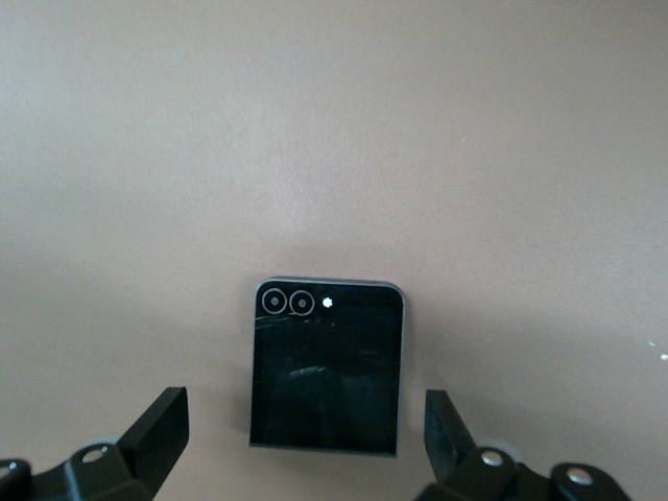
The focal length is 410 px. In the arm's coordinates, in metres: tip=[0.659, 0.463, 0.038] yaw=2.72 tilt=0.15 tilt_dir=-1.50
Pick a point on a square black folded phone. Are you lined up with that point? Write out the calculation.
Square black folded phone: pixel (326, 365)
Going straight down, the gripper lands at: (318, 375)
Gap right in the image ~ 0.003 m
Gap up in the image ~ 0.005 m
Image right, in the arm's axes = (cos(yaw), sin(yaw)) = (cos(2.72), sin(2.72)) = (-0.912, 0.409)
Image up, in the arm's axes = (-sin(yaw), cos(yaw)) = (-0.409, -0.912)
Move = gap right * image right + gap up * image up = 0.003 * (-0.912, 0.409) + 0.005 * (-0.409, -0.912) = (-0.005, -0.003) m
New position = tip + move = (0.659, 0.463) + (-0.005, -0.003) = (0.654, 0.460) m
Distance to move = sqrt((-0.005)**2 + (-0.003)**2) = 0.006 m
Lined up (within 0.02 m)? 0.006 < 0.02, so yes
